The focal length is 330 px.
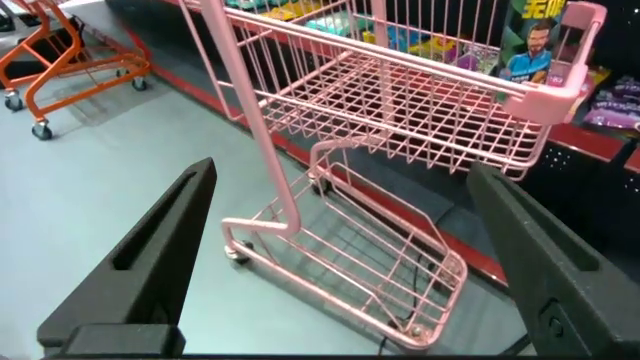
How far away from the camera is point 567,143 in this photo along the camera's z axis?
0.62 m

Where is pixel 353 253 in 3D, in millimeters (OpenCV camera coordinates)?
(92, 195, 970)

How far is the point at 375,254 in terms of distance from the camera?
3.155ft

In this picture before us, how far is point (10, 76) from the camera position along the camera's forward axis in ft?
5.39

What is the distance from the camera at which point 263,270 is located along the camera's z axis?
37.03 inches

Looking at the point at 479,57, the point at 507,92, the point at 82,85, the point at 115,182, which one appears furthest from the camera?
the point at 82,85

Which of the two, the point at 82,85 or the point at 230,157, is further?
the point at 82,85

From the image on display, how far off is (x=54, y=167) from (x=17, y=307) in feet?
2.05

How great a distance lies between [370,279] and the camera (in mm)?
907

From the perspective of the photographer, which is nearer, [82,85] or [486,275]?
[486,275]

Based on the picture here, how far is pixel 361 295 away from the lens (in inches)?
34.38

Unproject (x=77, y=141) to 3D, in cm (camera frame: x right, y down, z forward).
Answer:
(-108.1, -20.7, 141.5)

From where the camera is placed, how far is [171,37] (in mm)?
1881

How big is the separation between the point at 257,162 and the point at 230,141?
186 millimetres

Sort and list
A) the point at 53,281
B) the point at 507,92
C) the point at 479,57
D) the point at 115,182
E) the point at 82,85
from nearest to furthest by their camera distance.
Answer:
the point at 507,92
the point at 479,57
the point at 53,281
the point at 115,182
the point at 82,85

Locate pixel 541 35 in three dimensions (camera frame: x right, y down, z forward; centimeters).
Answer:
(27.6, -19.4, 40.9)

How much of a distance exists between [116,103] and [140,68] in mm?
223

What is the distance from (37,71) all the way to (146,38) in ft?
1.90

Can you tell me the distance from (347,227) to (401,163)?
0.30 metres

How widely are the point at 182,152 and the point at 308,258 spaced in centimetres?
73.8

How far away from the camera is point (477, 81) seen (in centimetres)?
28.7

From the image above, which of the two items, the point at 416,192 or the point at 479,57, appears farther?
the point at 416,192

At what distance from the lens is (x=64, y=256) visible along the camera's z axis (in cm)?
100.8
